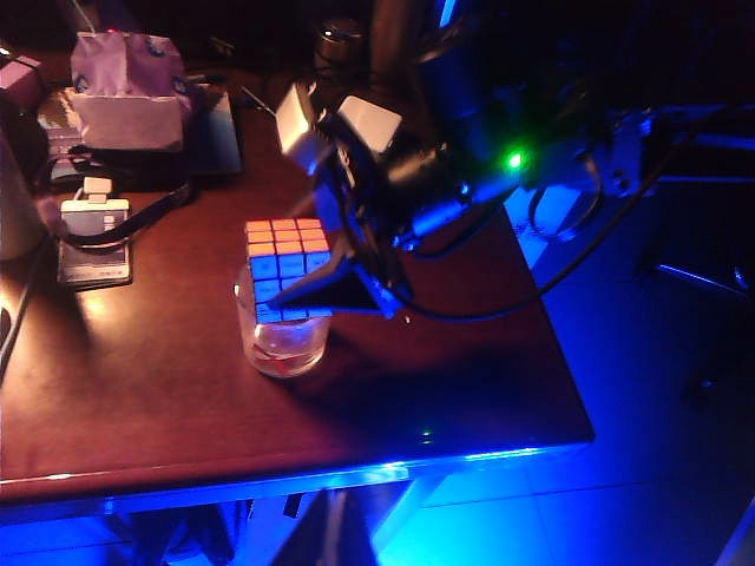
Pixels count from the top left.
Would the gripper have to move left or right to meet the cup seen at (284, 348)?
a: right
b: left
b

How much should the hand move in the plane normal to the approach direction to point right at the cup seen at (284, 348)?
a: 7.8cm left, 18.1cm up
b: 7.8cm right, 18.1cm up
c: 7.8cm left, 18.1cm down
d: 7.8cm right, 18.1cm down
c

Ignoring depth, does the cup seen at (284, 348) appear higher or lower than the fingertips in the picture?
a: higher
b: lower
a

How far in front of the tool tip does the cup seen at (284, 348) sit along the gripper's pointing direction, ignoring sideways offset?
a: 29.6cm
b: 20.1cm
a

